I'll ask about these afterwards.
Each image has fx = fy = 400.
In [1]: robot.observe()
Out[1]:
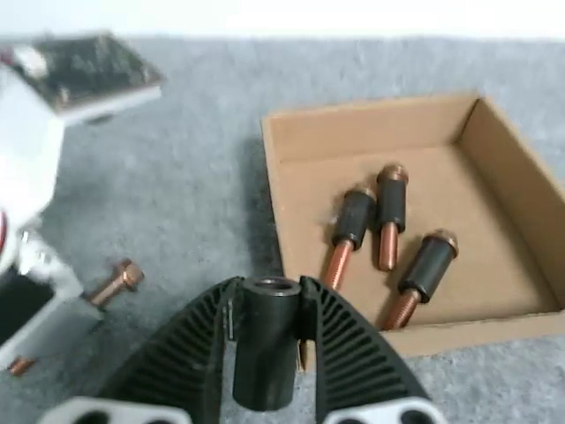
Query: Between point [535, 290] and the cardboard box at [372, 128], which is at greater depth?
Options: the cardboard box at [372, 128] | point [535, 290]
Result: the cardboard box at [372, 128]
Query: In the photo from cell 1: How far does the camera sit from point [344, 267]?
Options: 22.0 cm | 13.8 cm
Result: 22.0 cm
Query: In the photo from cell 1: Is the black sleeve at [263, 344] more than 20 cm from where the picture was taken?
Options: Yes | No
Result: No
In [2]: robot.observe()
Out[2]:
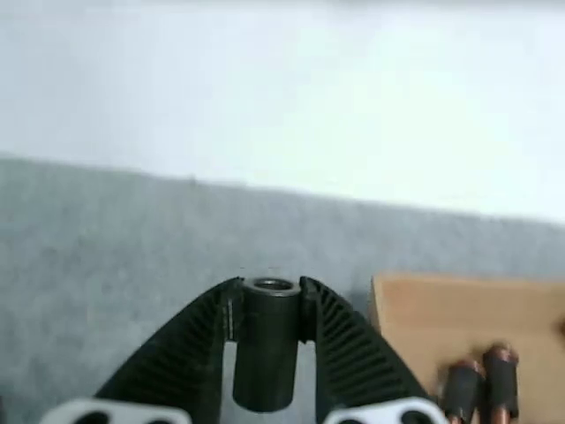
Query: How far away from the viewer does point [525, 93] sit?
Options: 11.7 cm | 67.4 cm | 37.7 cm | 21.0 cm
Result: 37.7 cm
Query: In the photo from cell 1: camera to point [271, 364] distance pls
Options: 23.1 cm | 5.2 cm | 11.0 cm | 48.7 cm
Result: 11.0 cm
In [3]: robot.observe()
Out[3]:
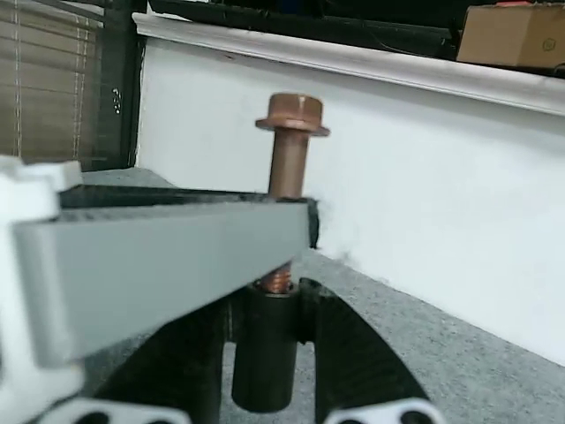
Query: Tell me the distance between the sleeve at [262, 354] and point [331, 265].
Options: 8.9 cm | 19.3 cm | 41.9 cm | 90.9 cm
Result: 41.9 cm
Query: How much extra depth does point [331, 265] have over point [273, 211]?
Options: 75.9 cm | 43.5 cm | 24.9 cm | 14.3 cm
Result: 43.5 cm
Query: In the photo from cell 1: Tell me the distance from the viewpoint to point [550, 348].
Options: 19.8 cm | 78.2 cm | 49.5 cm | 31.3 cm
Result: 19.8 cm
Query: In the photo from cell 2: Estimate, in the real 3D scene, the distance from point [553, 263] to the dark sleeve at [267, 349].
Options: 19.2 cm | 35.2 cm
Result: 35.2 cm
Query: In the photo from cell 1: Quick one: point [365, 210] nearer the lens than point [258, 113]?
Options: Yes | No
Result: Yes
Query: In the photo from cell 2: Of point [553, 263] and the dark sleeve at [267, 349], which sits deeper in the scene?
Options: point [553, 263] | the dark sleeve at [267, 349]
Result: point [553, 263]
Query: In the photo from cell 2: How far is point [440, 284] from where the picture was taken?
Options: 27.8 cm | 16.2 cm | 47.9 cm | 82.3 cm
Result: 27.8 cm
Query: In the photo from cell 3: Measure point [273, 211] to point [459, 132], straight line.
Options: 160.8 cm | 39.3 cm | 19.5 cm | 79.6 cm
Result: 39.3 cm
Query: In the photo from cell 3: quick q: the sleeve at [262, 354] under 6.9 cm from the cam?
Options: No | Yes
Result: No
